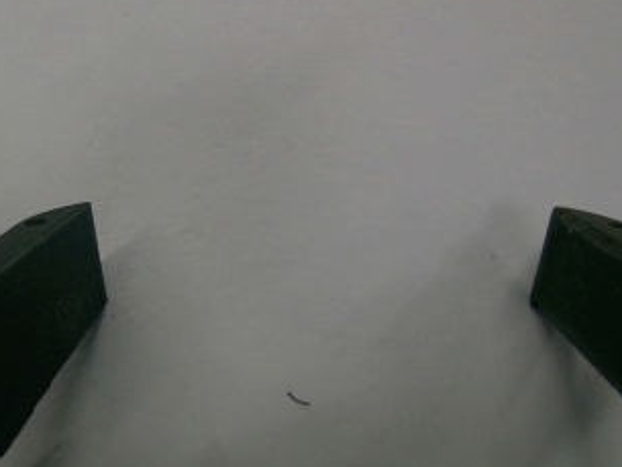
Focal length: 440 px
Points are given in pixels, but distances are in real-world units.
The estimated distance from the point at (x=166, y=400) to the point at (x=196, y=119) is 6.8 centimeters.
The vector from the point at (x=525, y=223) to the point at (x=315, y=121) has a length of 5.7 centimeters.
As far as I can tell, the point at (x=166, y=400) is 8.5 centimeters from the camera.
The point at (x=270, y=96) appears at a camera distance of 11.7 centimeters.
The range from the camera to the point at (x=525, y=223) is 10.7 centimeters.
Going straight from the point at (x=158, y=13) to the point at (x=270, y=96) covers 4.6 centimeters.
Comparing the point at (x=184, y=419) and the point at (x=158, y=13), the smaller distance from the camera belongs to the point at (x=184, y=419).
